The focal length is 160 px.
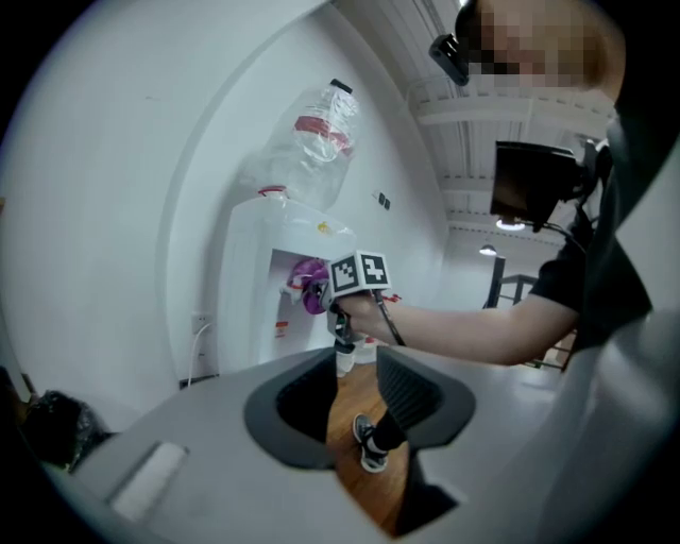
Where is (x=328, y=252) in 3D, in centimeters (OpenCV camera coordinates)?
(-4.4, -4.6, 39.8)

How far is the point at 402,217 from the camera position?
1797 millimetres

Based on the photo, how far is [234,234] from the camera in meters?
0.37

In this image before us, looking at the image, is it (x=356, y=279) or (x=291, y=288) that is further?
(x=291, y=288)

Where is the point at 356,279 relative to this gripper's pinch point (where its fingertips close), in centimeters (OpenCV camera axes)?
(0.7, -4.0, 11.9)

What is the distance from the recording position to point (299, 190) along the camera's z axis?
371 mm

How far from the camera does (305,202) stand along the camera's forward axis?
395 mm

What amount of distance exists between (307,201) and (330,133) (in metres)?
0.21

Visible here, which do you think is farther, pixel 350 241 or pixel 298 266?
pixel 350 241

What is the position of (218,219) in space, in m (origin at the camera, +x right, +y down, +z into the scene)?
(-0.493, -0.197, 0.501)

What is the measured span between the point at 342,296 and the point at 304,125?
17.71 inches

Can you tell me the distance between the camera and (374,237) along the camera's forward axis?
4.606 ft

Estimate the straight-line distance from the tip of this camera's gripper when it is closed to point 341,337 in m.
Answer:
0.18

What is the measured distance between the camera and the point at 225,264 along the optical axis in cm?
39.0

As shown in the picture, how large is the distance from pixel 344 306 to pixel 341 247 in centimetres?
21.7

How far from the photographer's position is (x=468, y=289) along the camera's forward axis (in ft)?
14.02

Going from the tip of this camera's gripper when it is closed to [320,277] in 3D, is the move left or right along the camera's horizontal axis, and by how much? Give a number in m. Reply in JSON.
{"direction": "left", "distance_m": 0.061}

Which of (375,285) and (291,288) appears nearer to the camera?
(375,285)

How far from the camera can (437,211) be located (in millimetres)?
3204

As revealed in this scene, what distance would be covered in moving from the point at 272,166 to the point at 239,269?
269 mm

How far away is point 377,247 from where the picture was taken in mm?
1468

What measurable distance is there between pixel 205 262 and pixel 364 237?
107.8cm

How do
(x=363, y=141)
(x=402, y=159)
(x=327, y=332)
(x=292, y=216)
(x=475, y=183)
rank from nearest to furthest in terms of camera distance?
(x=292, y=216) → (x=327, y=332) → (x=363, y=141) → (x=402, y=159) → (x=475, y=183)

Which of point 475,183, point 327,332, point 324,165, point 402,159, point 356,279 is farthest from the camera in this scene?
point 475,183

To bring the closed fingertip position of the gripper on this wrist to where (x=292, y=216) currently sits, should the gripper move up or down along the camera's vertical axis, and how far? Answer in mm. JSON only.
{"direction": "up", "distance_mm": 162}

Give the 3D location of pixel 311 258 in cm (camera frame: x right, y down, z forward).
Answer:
(-8.0, -2.7, 36.4)

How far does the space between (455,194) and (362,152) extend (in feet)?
11.90
